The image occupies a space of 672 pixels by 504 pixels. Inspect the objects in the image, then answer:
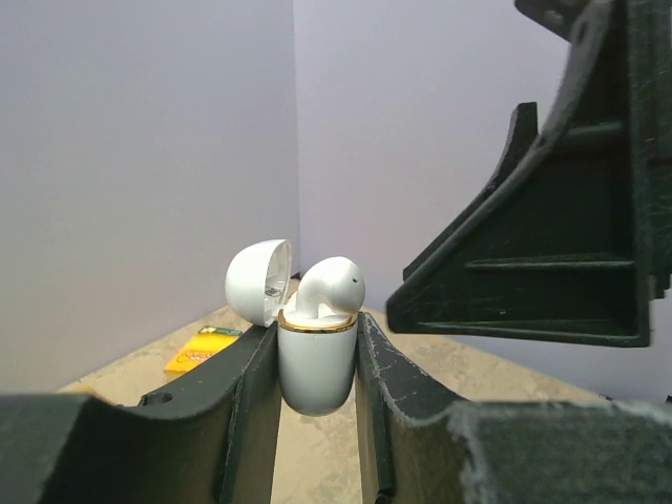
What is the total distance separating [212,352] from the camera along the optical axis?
0.612 metres

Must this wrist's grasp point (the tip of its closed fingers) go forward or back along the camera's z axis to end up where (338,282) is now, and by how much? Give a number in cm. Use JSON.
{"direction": "back", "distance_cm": 4.3}

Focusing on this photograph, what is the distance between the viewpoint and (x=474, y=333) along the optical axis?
139mm

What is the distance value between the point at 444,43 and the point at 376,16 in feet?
0.445

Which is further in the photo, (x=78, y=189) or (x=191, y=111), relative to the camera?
(x=191, y=111)

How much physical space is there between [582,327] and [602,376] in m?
0.648

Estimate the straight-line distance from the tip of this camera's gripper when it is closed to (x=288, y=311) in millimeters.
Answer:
37

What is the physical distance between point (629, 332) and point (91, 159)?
64.2 centimetres

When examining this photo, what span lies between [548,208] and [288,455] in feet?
1.570

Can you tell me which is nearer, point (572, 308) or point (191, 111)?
point (572, 308)

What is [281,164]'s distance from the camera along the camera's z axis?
0.858 metres

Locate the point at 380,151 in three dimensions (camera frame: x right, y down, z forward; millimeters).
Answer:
(71, -193, 763)

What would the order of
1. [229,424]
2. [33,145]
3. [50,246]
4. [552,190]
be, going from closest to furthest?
1. [229,424]
2. [552,190]
3. [33,145]
4. [50,246]

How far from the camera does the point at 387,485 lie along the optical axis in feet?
0.198

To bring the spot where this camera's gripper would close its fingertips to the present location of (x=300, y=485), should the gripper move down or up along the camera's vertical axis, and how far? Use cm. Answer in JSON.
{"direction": "down", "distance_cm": 24.0}

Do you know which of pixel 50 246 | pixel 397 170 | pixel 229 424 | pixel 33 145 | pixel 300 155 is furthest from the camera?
pixel 300 155

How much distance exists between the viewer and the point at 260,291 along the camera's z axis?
10.5 centimetres

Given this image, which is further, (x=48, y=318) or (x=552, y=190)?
(x=48, y=318)

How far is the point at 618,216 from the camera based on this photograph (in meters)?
0.115

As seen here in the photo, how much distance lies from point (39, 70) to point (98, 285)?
0.971ft

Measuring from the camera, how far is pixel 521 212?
129 mm

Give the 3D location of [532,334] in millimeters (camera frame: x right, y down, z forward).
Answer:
(60, 25, 129)

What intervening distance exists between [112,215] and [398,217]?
485mm

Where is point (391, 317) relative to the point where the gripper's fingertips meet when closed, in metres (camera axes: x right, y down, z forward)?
(0.026, -0.002, 0.002)

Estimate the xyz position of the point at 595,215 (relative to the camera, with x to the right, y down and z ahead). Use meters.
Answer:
(0.075, -0.012, 0.120)

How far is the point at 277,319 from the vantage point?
12.0 cm

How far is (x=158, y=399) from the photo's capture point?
0.070 m
